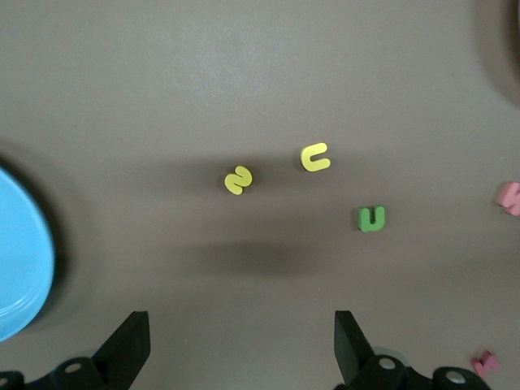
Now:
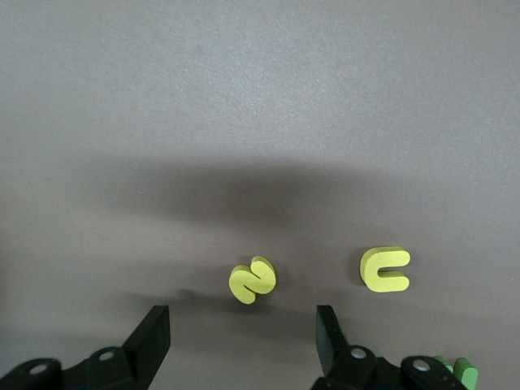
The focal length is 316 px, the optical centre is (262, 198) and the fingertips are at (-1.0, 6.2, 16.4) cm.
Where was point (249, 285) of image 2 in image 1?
[237, 182]
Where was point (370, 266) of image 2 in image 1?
[304, 156]
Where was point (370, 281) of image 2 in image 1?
[307, 165]
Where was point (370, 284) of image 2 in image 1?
[308, 167]
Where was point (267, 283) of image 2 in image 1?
[247, 179]
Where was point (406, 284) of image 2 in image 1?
[329, 163]
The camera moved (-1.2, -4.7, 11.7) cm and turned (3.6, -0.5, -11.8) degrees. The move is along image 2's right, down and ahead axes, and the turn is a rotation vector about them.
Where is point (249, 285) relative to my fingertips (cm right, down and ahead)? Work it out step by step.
Match in image 1: (237, 182)
Lens distortion: small
Without the rotation = (237, 182) rotated by (-3.6, 0.5, 11.8) degrees = (242, 197)
Parallax in y = 197 − 285 = -88 px
Pixels from centre = 197 − 198 = -1 px
Depth = (focal length × move down − pixels from centre × move ahead) / parallax = (316 × (-4.7) − (-1) × 11.7) / (-88) = (-1485.2 − (-11.7)) / (-88) = -1473.5 / (-88) = 16.7 cm
Right of the camera = (x − centre x) × depth / focal length = (249 − 262) × 16.7 / 316 = -0.7 cm
Down from the camera = (y − centre y) × depth / focal length = (285 − 198) × 16.7 / 316 = 4.6 cm
From the fingertips = (right, down, depth) − fingertips = (-0.7, 4.6, 16.7) − (-1.0, 6.2, 16.4) = (0.3, -1.6, 0.3) cm
Would the fingertips close on that exact spot? maybe
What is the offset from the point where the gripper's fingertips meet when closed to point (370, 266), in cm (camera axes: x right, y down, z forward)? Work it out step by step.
Match in image 1: (304, 156)
Lens distortion: small
Without the rotation = (304, 156) rotated by (-3.6, 0.5, 11.8) degrees = (312, 186)
Parallax in y = 186 − 266 = -80 px
Pixels from centre = 186 − 198 = -12 px
Depth = (focal length × move down − pixels from centre × move ahead) / parallax = (316 × (-4.7) − (-12) × 11.7) / (-80) = (-1485.2 − (-140.4)) / (-80) = -1344.8 / (-80) = 16.8 cm
Right of the camera = (x − centre x) × depth / focal length = (370 − 262) × 16.8 / 316 = 5.7 cm
Down from the camera = (y − centre y) × depth / focal length = (266 − 198) × 16.8 / 316 = 3.6 cm
From the fingertips = (right, down, depth) − fingertips = (5.7, 3.6, 16.8) − (-1.0, 6.2, 16.4) = (6.7, -2.6, 0.4) cm
Would the fingertips close on that exact spot? no
